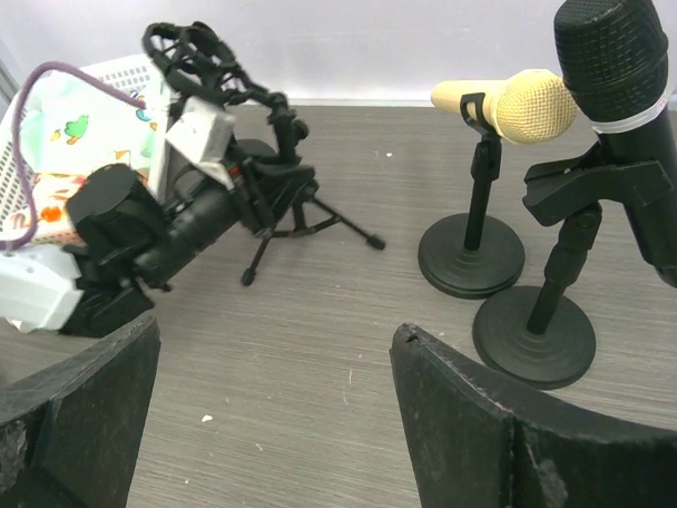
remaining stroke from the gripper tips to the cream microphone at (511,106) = 20.5 centimeters
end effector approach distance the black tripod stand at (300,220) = 34.2 centimeters
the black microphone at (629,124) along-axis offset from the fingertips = 14.1 centimeters
